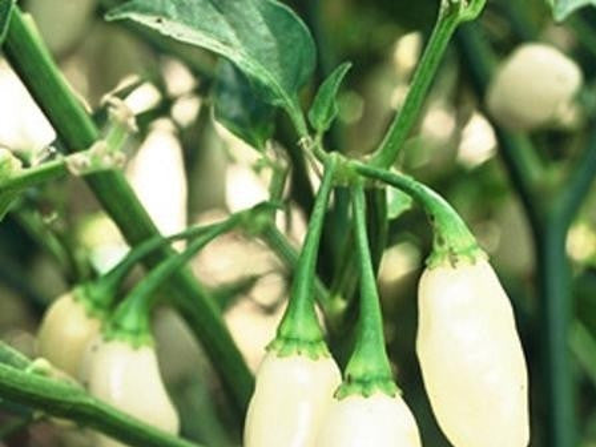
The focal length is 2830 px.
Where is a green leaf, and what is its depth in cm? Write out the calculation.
Location: (242, 107)
Endpoints: (220, 60), (265, 147)
Size in pixels = √((265 − 220)² + (147 − 60)²) = 98 px
Real size ≈ 1.5 cm
Depth = focal length × real size / size in pixels = 2830 × 1.5 / 98 = 43.3 cm
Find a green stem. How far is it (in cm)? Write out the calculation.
Location: (370, 321)
Endpoints: (359, 182), (370, 393)
Size in pixels = √((370 − 359)² + (393 − 182)²) = 211 px
Real size ≈ 3.0 cm
Depth = focal length × real size / size in pixels = 2830 × 3.0 / 211 = 40.2 cm
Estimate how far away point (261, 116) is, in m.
0.447
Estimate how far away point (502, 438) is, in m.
0.405
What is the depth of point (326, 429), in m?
0.402
